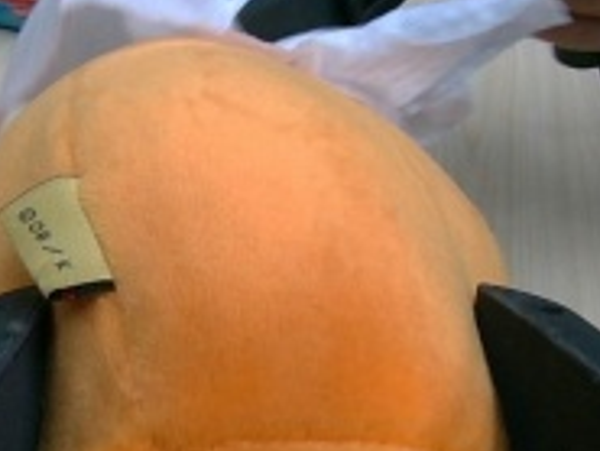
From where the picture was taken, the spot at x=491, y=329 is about 9.5 centimetres away.
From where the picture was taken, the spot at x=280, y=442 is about 7.4 centimetres away.
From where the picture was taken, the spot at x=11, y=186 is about 9.2 centimetres away.
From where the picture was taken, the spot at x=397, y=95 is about 14.6 centimetres away.
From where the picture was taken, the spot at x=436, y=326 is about 8.6 centimetres away.
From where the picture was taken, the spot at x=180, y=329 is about 7.7 centimetres away.
